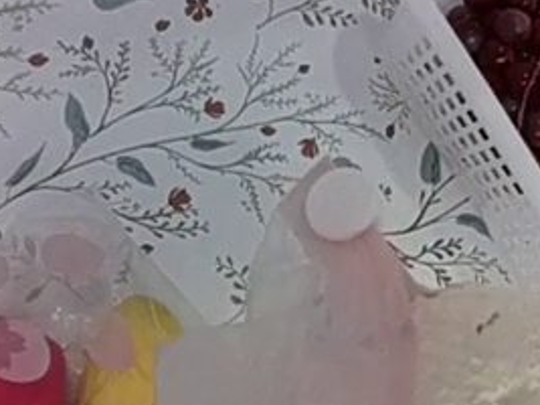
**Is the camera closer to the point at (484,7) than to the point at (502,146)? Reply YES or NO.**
NO

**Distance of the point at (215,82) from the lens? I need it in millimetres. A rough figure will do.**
369 mm

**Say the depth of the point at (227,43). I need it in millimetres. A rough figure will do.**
377 mm

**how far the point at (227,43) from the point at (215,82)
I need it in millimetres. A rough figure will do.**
25 mm

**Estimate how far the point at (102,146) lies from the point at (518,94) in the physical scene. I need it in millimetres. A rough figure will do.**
225 mm

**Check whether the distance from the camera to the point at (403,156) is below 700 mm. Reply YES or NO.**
YES

